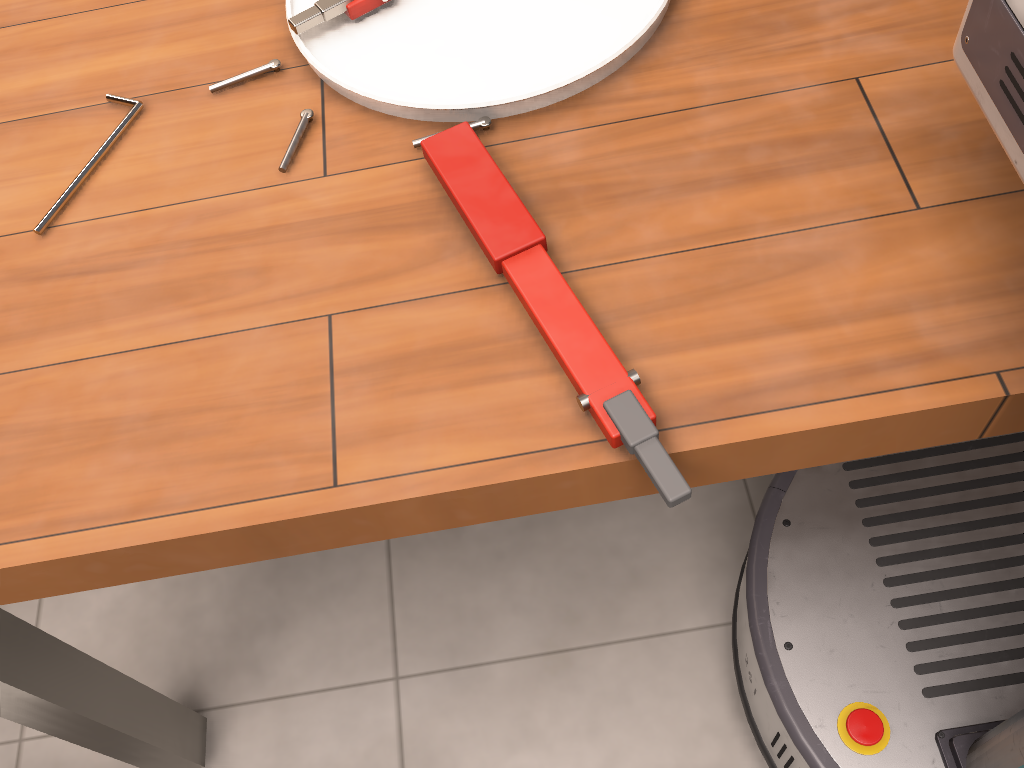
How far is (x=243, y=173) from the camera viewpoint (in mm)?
666

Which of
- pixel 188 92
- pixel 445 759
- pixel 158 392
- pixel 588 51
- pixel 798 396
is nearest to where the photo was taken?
pixel 798 396

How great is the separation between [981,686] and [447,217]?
68.2 cm

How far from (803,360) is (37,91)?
617 mm

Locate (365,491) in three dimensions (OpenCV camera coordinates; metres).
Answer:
(-0.082, 0.060, 0.525)

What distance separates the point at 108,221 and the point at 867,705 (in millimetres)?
783

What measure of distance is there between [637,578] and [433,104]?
77.3cm

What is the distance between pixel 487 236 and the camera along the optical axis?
22.99 inches

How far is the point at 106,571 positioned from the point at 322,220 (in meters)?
0.26

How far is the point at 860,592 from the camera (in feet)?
3.12

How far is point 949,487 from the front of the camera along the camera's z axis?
0.99 metres

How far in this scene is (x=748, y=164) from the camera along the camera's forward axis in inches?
24.14

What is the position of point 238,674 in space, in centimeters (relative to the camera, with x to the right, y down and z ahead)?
(-36.0, 38.3, 124.1)

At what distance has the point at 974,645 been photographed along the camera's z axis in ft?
2.99

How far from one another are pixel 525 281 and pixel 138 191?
302 mm

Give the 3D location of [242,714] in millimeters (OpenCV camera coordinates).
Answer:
(-347, 425, 1213)

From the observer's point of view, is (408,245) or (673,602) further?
(673,602)

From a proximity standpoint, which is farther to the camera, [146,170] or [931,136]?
[146,170]

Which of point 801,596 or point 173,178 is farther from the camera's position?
point 801,596

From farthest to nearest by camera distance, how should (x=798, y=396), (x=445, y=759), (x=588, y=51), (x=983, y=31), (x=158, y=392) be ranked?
(x=445, y=759) > (x=588, y=51) > (x=158, y=392) > (x=798, y=396) > (x=983, y=31)

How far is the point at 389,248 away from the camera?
61.4cm

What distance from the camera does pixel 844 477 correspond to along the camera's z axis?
1016mm

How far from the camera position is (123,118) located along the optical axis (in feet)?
2.31
